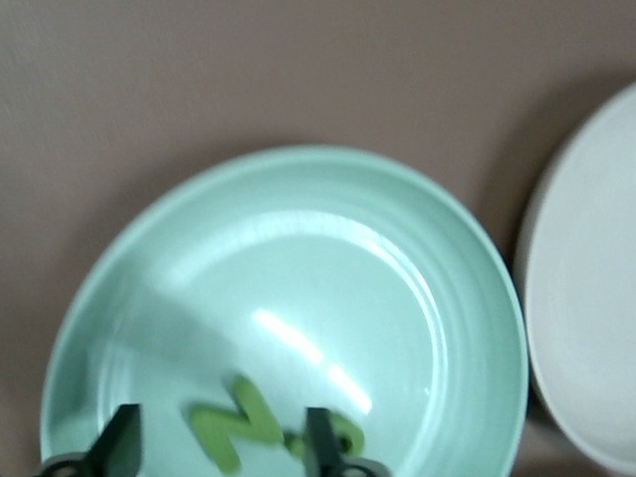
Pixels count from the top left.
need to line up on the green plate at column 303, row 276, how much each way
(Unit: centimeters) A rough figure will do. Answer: 3 right and 5 up
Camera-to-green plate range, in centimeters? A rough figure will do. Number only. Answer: 20
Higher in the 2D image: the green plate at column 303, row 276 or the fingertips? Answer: the green plate at column 303, row 276
